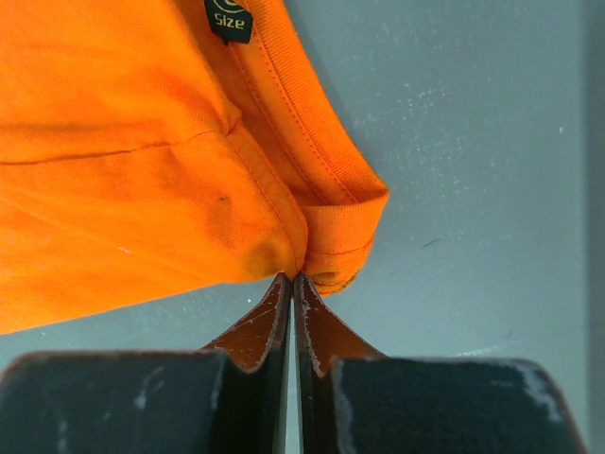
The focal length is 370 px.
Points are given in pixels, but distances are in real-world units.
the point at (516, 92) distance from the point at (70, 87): 15.6 centimeters
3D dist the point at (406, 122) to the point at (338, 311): 8.8 centimeters
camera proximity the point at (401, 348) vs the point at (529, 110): The point at (529, 110)
